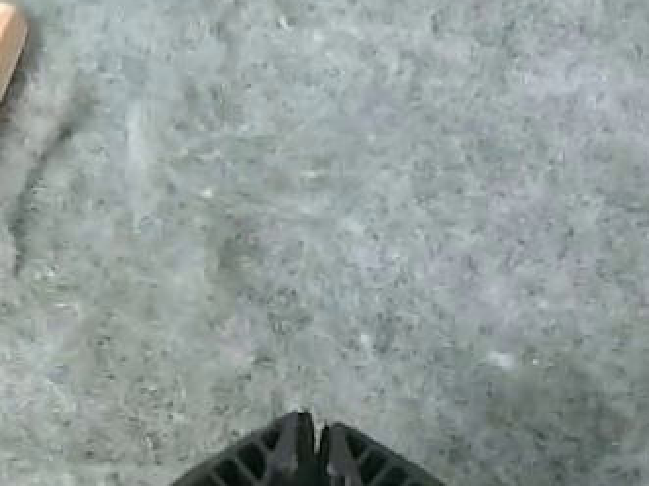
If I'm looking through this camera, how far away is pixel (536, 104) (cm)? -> 20.1 cm
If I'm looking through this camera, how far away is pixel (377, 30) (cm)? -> 20.9 cm
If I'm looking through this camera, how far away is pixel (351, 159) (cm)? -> 19.8 cm
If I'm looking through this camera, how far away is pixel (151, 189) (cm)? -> 19.8 cm
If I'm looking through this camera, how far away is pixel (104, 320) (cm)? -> 18.9 cm
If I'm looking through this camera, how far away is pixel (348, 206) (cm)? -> 19.5 cm
